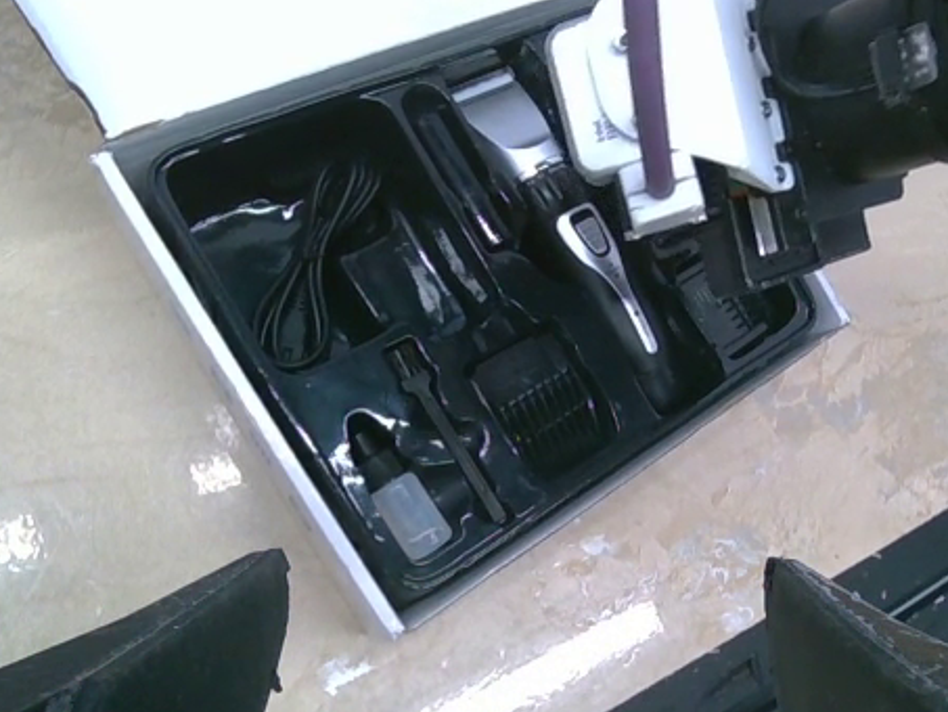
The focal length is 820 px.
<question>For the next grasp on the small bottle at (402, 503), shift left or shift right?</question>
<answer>That's left.</answer>
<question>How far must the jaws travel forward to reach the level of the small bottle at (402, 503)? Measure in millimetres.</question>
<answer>Roughly 107 millimetres ahead of the tips.</answer>
